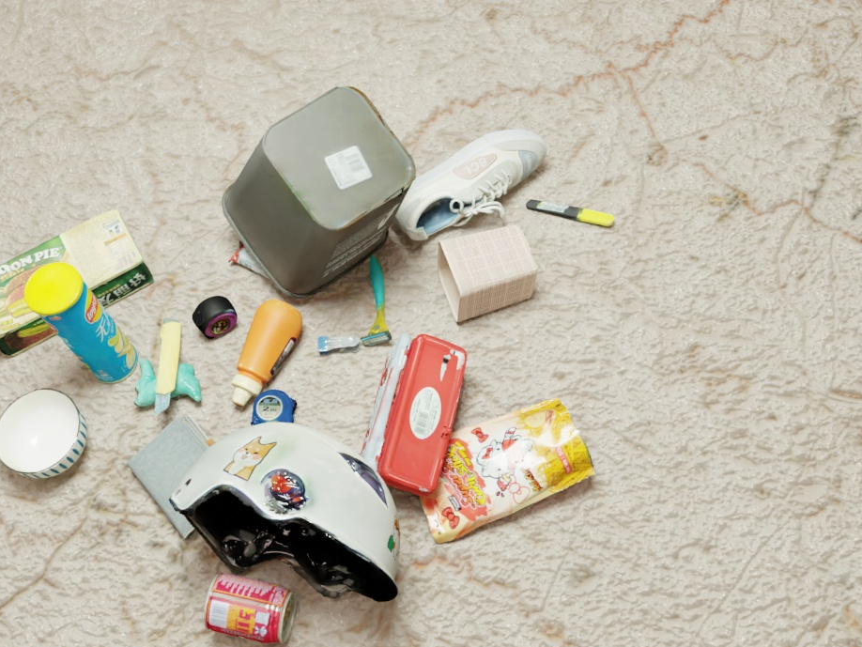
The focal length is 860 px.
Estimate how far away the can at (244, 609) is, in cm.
99.9
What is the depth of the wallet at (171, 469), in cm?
109.9
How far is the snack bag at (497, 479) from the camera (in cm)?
104.6
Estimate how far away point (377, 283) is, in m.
1.169
